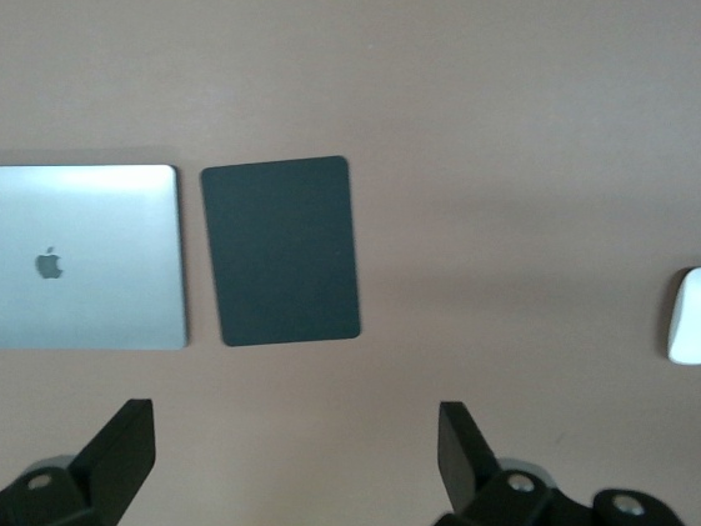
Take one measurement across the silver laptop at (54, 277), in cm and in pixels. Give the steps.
True span ≈ 21.3 cm
Opposite edges: (54, 166), (54, 347)
Span in the image = 347 - 166 = 181 px
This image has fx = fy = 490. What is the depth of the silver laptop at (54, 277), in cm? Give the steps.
Depth = focal length · true span / span in the image = 490 · 21.3 / 181 = 57.7 cm
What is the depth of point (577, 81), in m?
0.51
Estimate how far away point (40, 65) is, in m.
0.51
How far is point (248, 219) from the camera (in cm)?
53.7
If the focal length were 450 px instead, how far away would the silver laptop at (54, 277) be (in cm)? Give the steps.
Depth = focal length · true span / span in the image = 450 · 21.3 / 181 = 53.0 cm
